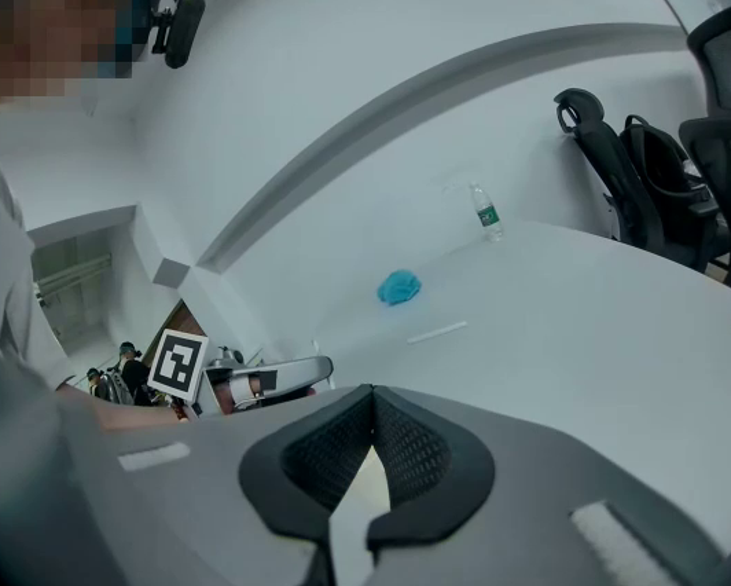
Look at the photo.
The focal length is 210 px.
I'm trying to tell which is farther from the camera, pixel (272, 343) or the small bottle at (485, 213).
Answer:
pixel (272, 343)
Distance from the small bottle at (485, 213) to pixel (272, 343)? [cm] A rough figure will do. Number only.
Answer:
162
What's the camera-distance offset of pixel (344, 205) beyond pixel (400, 460)? [cm] A rough figure will do. Number only.
Answer:
95
From where this photo was taken, how far away is pixel (377, 242)? [cm] A rough figure will do. Number only.
Answer:
106
distance camera pixel (366, 201)
[cm] A rough figure will do. Number only.
Answer:
99
Work out how far pixel (437, 211) is from pixel (344, 205). [cm] A rough figure will do. Number only.
Answer:
47
Estimate the distance that separates pixel (377, 242) and pixel (400, 460). [cm] A rough figure will do. Number only.
Answer:
104
